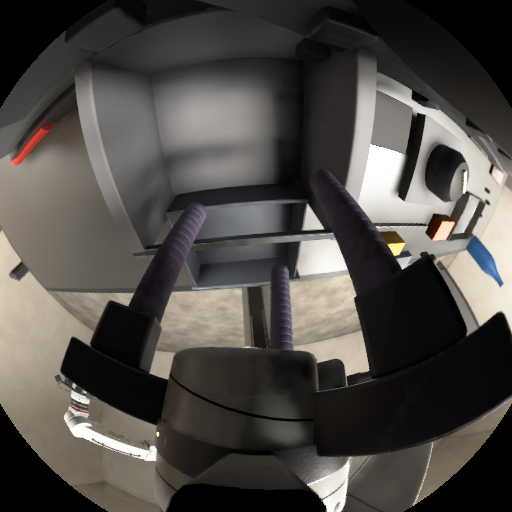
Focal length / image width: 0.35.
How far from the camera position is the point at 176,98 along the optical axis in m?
0.126

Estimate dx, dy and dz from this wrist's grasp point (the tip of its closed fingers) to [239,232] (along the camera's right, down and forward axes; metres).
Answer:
(-0.031, -0.007, 0.118)

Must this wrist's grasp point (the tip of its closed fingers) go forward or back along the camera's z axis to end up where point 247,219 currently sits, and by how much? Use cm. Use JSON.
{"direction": "forward", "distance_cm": 10.4}

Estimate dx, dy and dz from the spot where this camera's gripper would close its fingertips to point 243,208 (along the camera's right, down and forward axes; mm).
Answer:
(-24, -35, 92)

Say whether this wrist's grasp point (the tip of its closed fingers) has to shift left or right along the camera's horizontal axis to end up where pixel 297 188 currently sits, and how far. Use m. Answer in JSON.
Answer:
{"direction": "right", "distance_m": 0.043}

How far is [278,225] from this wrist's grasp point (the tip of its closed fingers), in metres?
0.120

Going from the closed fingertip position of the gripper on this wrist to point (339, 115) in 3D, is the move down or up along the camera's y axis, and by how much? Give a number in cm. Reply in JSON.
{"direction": "up", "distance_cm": 7.6}

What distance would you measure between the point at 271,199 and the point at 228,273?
14.6cm

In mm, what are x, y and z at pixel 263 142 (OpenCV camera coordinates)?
(9, -131, 177)

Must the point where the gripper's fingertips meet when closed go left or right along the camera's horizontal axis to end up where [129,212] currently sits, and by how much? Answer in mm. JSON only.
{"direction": "left", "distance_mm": 107}

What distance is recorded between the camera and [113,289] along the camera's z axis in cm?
35.0

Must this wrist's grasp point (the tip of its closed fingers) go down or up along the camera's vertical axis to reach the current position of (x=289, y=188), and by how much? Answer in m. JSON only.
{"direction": "up", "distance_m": 0.053}

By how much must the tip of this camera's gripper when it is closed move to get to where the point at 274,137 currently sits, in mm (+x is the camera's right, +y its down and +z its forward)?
(14, -109, 35)

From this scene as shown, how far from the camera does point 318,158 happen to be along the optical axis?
146mm

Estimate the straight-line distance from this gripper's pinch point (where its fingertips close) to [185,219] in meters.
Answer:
0.061

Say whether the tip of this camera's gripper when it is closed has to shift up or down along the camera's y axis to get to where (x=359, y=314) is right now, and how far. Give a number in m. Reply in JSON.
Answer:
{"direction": "down", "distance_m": 0.042}

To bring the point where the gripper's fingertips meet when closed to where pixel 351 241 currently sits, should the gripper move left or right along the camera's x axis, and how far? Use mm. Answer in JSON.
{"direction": "right", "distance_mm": 24}

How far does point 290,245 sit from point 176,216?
16.9 cm

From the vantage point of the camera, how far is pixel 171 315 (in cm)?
212.6

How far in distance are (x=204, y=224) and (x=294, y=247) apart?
131 mm
